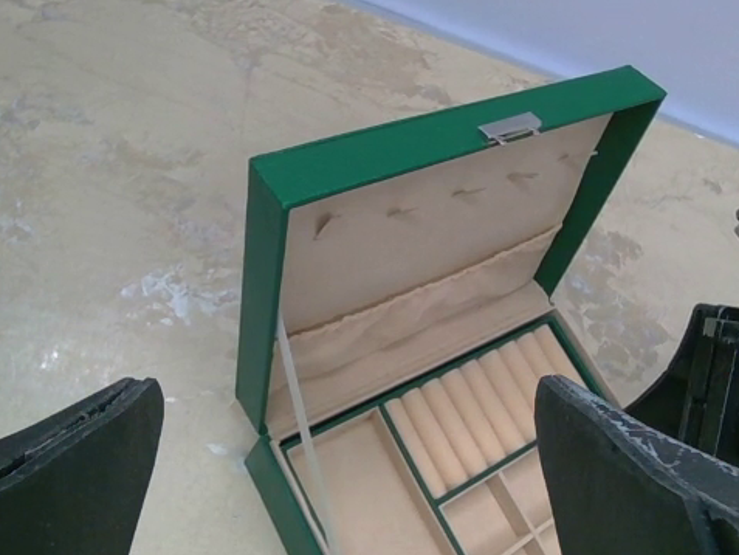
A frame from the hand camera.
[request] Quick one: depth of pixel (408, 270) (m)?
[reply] About 0.360 m.
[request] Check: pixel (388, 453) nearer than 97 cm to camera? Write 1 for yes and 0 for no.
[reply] 1
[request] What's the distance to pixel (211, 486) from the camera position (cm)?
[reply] About 39.7 cm.
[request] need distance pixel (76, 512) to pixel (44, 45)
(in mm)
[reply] About 497 mm.
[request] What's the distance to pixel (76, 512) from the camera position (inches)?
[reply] About 4.2 in.
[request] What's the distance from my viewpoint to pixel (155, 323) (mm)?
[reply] About 433 mm.
